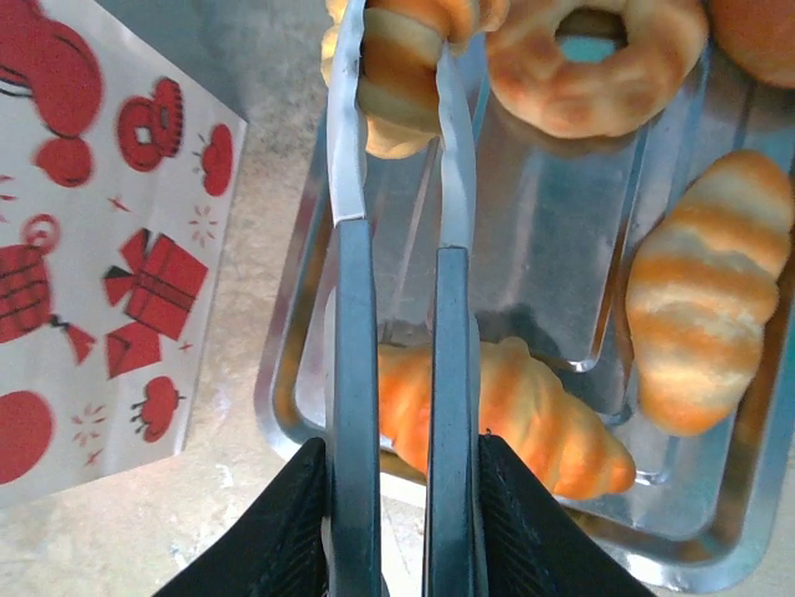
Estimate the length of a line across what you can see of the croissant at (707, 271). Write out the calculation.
Actual span ≈ 13.1 cm
Endpoints: (661, 428), (744, 151)
Span in pixels = sqrt((744 - 661)^2 + (428 - 151)^2) = 289 px
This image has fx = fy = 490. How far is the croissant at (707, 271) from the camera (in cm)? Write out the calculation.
Depth = focal length * actual span / span in pixels = 490 * 13.1 / 289 = 22.2 cm
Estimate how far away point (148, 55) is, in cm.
22.6
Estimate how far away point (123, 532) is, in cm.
29.9
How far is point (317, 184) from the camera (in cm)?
28.8
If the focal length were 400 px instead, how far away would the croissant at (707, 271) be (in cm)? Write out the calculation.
Depth = focal length * actual span / span in pixels = 400 * 13.1 / 289 = 18.1 cm
